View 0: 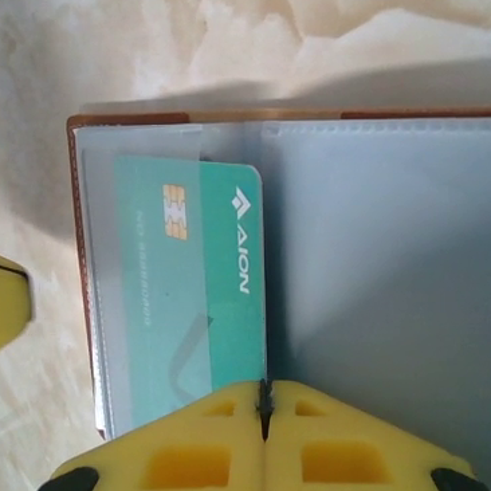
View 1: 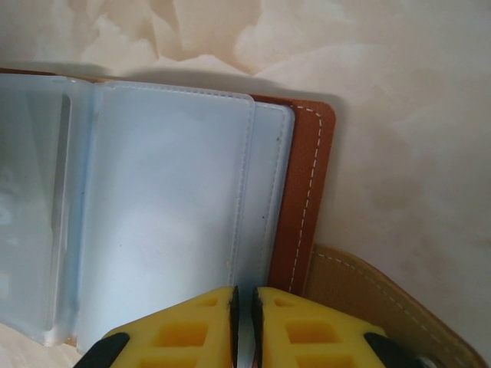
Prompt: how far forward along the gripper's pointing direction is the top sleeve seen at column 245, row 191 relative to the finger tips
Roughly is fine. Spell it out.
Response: one centimetre

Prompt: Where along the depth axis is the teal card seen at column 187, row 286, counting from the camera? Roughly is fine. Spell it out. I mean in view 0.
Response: twelve centimetres

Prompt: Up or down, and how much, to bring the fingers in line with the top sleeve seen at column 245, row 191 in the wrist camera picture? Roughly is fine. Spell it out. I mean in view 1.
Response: up by three centimetres

